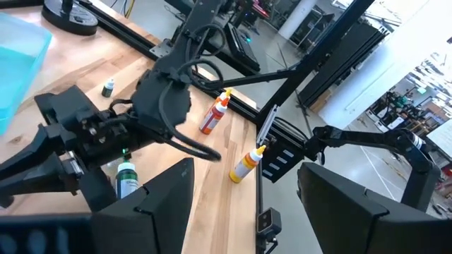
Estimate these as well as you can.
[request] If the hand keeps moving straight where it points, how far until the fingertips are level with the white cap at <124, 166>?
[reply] 0.234 m.
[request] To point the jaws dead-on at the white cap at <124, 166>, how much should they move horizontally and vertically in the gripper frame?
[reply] Left 0.181 m, then down 0.128 m.
